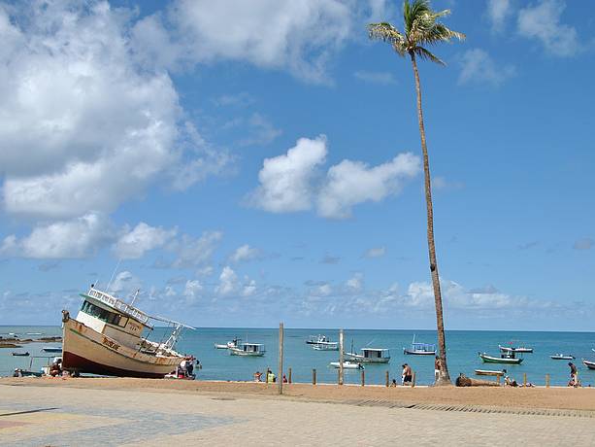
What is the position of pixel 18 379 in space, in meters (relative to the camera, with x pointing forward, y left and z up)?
(31.84, 13.93, -7.79)

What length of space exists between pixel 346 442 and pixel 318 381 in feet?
188

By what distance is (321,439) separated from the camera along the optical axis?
516 inches

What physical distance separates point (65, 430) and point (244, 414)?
5.07m

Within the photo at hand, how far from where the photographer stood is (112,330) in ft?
132

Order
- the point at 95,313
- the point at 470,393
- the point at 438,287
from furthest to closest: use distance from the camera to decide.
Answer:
1. the point at 95,313
2. the point at 438,287
3. the point at 470,393

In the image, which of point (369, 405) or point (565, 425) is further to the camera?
point (369, 405)

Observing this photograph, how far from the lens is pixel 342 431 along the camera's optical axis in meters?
14.3

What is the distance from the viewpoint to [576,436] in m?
13.6

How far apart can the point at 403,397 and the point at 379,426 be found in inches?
316

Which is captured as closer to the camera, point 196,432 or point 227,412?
point 196,432

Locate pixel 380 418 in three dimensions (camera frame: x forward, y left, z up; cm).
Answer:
(1687, -220, -518)

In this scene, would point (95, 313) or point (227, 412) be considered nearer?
point (227, 412)

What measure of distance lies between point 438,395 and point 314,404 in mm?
5555

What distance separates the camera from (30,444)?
1225 cm

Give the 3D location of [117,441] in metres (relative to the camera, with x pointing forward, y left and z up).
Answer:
(12.67, 3.58, -4.34)

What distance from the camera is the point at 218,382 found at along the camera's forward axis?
31.5 meters

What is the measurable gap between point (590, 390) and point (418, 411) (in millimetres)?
12995

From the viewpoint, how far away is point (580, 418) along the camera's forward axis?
17.1 m

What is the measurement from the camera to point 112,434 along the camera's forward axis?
13.6m

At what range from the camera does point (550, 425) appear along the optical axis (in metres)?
15.6

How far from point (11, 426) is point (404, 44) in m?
23.6

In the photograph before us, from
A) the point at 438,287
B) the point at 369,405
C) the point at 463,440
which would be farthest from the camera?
the point at 438,287
